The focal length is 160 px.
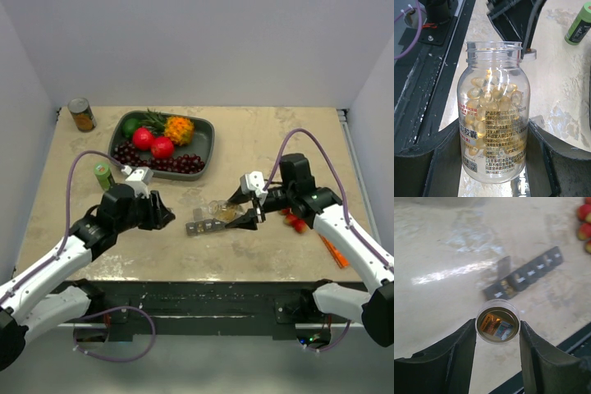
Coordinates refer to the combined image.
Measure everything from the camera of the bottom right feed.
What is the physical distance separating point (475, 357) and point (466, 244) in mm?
193

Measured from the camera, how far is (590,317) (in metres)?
0.411

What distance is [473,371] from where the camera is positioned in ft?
0.895

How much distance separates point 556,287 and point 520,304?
0.362 feet

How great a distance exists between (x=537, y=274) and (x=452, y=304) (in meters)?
0.170

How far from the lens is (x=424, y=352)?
0.255 ft

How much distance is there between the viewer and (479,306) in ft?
0.932

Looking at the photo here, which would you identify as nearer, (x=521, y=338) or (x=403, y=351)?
(x=521, y=338)

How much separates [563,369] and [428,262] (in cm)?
25.2

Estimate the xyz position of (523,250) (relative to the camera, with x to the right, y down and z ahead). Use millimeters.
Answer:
(66, -93, 329)

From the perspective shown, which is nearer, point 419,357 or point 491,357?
point 419,357

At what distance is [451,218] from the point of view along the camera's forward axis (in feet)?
0.892

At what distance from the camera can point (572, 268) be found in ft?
1.280

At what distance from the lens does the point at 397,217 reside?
0.240 meters

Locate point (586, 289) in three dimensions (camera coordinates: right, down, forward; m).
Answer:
(0.252, -0.016, 0.408)

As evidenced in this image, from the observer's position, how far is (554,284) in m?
0.361

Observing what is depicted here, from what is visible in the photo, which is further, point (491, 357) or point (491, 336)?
point (491, 357)

